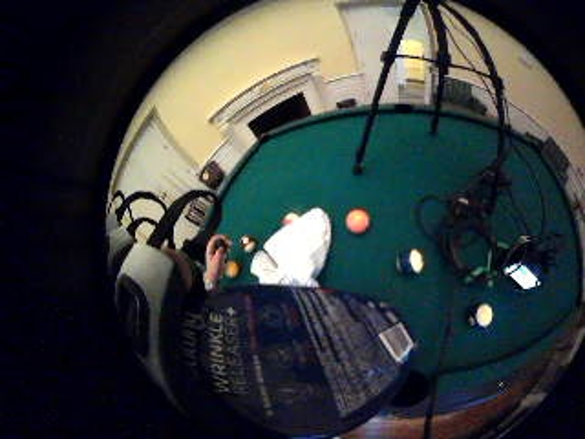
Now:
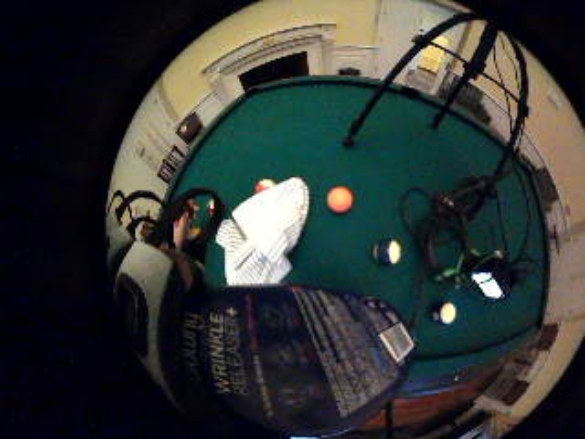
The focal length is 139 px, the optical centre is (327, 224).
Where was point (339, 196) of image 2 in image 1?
[356, 218]
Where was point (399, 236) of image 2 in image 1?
[420, 245]
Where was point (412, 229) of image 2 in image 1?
[431, 236]
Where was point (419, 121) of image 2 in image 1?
[418, 132]
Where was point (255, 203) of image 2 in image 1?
[282, 235]
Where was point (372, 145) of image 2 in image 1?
[379, 166]
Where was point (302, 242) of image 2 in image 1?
[328, 265]
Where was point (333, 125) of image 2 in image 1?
[341, 156]
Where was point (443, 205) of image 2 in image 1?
[458, 206]
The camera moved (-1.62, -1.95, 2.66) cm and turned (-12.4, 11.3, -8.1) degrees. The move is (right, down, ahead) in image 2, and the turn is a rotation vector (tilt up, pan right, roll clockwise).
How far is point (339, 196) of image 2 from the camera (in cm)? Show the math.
In image 1: (356, 218)
Lens distortion: small
With the camera's turn undone = (356, 218) rotated by (12.4, -11.3, 8.1) degrees = (331, 190)
Shift in x = 331 - 339 = -8 px, too small to triangulate
Depth ~ 29.9 cm
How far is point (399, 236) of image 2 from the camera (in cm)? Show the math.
In image 1: (420, 245)
Lens distortion: too large to triangulate
Depth ~ 31.2 cm
